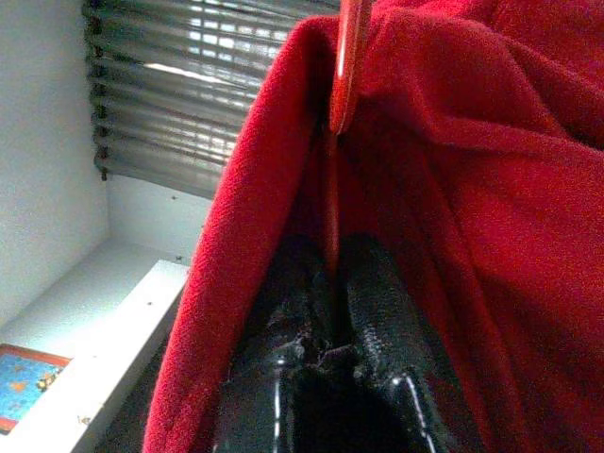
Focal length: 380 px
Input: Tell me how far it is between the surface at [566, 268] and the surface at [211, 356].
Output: 77 millimetres
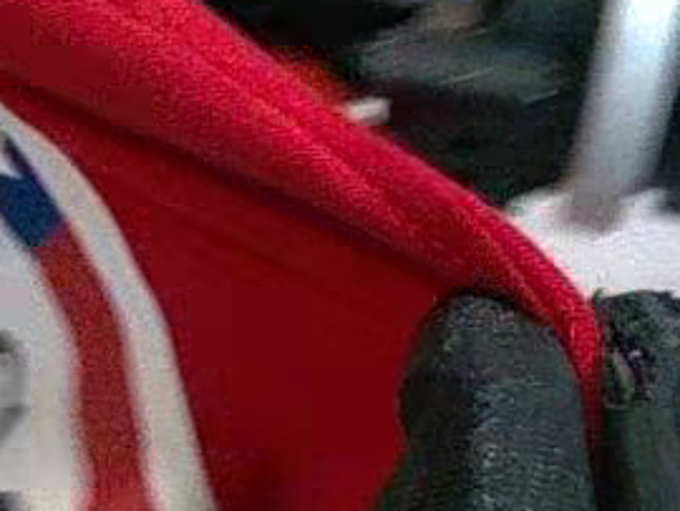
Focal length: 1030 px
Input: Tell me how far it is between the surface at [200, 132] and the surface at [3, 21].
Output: 25 millimetres
